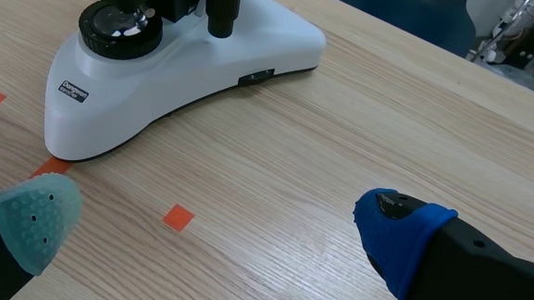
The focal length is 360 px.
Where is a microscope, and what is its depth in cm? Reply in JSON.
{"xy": [168, 40], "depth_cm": 30.2}
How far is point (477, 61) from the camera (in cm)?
151.0
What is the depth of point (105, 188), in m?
0.307
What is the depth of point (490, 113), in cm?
42.6
